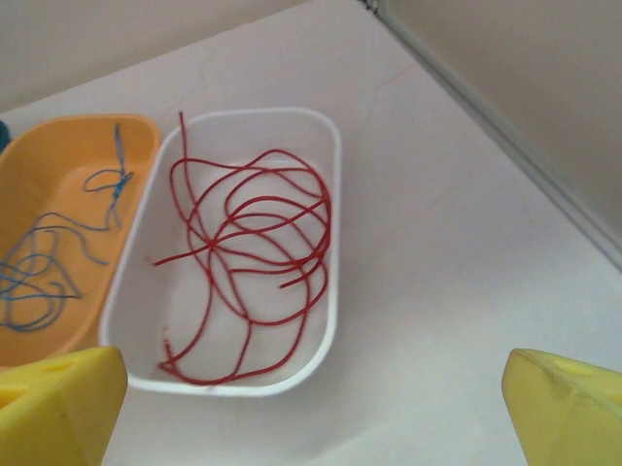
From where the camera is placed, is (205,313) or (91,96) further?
(91,96)

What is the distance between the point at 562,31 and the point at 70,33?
548 mm

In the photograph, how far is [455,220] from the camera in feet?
1.11

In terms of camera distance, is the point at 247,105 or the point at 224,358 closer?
the point at 224,358

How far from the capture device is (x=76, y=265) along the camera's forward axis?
0.36 m

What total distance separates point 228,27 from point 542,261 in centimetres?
50.1

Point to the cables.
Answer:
[212, 243]

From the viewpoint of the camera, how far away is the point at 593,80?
1.071 feet

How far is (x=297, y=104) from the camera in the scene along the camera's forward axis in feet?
1.44

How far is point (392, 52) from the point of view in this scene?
464mm

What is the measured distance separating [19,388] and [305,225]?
11.25 inches

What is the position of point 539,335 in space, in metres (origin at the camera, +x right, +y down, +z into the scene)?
(0.171, 0.076, 0.280)

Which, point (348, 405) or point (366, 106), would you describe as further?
point (366, 106)

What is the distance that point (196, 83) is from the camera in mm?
483

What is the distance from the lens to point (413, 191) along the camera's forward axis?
0.36 meters

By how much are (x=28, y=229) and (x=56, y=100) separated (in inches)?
8.64

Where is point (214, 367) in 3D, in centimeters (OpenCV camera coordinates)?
(-7.4, 10.5, 29.6)

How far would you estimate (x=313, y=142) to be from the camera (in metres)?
0.36
